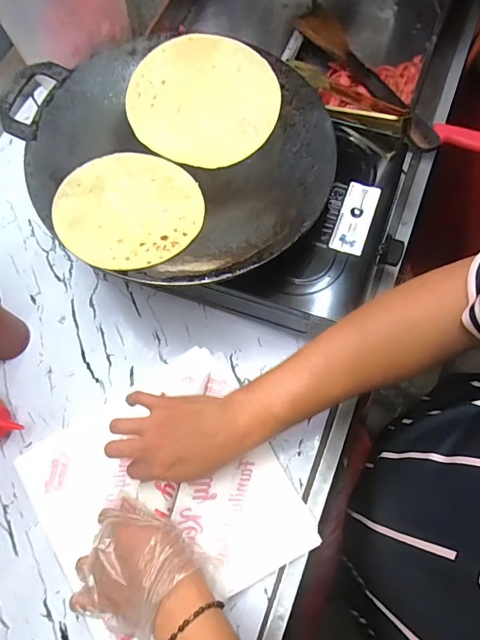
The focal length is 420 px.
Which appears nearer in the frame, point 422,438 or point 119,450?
point 422,438

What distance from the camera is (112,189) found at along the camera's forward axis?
49.7 cm

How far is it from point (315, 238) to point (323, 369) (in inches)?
7.02

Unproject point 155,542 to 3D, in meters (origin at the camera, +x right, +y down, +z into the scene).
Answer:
(-0.076, 0.211, 0.388)

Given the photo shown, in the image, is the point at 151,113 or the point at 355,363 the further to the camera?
the point at 151,113

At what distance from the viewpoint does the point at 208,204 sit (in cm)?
48.3

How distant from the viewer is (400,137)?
541mm

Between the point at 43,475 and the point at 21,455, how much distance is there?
39 millimetres

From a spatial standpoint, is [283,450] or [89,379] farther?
[89,379]

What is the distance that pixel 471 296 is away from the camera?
0.339 meters

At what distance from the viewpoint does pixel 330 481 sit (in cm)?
47.2

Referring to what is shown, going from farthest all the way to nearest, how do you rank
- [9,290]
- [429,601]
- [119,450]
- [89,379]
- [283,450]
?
[9,290] → [89,379] → [283,450] → [119,450] → [429,601]

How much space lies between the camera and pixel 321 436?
1.608 feet

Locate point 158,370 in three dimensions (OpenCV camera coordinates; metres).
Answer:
(-0.098, 0.069, 0.544)

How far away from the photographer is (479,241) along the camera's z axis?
2.605 ft

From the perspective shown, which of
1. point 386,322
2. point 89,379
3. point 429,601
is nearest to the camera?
point 429,601

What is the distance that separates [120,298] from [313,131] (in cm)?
32.6

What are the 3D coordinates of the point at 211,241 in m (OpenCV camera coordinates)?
(-0.025, -0.079, 0.458)

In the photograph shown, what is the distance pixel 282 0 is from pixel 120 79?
408 mm

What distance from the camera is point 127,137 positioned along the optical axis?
0.520m

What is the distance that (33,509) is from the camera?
0.494 metres

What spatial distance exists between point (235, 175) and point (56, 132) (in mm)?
206

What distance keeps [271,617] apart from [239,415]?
22.4 centimetres
